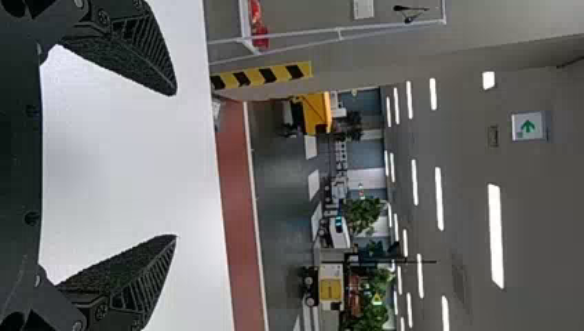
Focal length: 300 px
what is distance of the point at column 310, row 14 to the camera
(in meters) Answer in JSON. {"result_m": 1.95}
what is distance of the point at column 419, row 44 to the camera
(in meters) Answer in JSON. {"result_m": 1.82}
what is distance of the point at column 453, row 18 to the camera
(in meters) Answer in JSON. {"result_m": 1.77}
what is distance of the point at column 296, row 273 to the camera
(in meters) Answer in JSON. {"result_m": 4.99}
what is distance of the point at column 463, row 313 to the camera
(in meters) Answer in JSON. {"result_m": 5.00}
